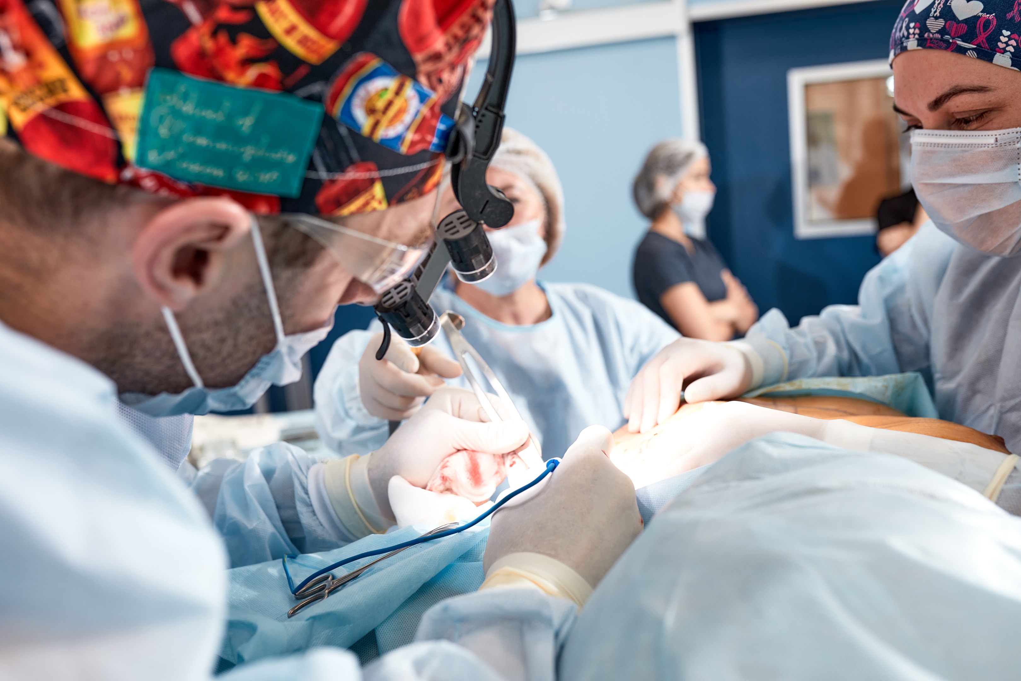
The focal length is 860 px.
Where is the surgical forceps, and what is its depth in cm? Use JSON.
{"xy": [338, 582], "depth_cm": 60.7}
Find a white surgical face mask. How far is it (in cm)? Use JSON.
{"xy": [251, 381], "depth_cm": 54.6}
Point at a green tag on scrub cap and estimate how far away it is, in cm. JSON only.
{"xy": [227, 134], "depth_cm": 45.2}
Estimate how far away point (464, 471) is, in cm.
76.1
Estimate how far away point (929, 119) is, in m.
0.799
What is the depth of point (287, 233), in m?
0.487
